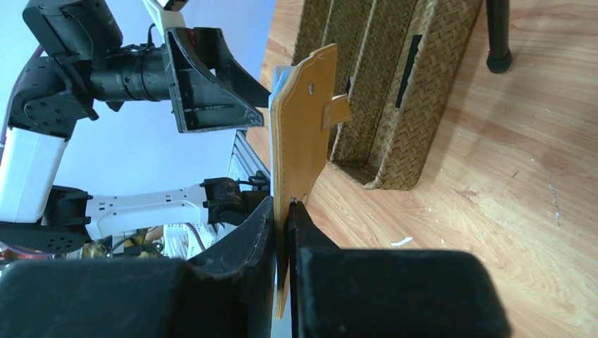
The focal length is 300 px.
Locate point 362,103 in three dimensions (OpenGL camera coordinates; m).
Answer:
(0.081, 0.077, -0.369)

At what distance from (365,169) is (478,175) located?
0.14 m

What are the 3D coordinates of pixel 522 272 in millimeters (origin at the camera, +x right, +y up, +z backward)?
(190, -88, -251)

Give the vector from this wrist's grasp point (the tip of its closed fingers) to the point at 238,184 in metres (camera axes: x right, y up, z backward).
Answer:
(-0.112, -0.018, -0.468)

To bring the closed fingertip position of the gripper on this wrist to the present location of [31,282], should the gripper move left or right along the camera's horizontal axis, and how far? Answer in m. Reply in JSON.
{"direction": "left", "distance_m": 0.023}

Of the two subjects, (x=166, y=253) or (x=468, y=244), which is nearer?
(x=468, y=244)

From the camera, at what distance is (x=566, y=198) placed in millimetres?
228

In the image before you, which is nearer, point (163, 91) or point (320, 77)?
point (320, 77)

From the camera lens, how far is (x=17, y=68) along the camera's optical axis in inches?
23.76

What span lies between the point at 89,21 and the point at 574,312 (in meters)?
0.48

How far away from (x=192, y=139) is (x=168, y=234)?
629 mm

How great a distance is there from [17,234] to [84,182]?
370 millimetres

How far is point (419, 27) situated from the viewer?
1.134 ft

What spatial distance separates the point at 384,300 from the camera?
0.03 metres

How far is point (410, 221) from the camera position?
0.35 meters

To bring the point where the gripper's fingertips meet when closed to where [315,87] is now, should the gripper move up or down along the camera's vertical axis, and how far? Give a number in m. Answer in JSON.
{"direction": "up", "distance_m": 0.056}

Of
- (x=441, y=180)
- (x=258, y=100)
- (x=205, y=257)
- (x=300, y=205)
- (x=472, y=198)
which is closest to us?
(x=205, y=257)

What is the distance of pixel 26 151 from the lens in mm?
359

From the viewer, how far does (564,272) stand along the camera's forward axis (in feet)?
0.75

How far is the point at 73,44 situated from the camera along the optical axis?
11.78 inches

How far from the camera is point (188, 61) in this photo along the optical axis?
289 millimetres

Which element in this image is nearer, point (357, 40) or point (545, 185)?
point (545, 185)

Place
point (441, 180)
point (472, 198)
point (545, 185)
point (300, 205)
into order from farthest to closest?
point (441, 180)
point (472, 198)
point (545, 185)
point (300, 205)

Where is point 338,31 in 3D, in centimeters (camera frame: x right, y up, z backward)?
(5.8, 18.6, -41.1)

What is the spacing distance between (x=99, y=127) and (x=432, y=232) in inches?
29.75

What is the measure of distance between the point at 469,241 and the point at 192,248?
87.8 centimetres

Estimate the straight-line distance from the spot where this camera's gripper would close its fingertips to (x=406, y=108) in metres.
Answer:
0.20
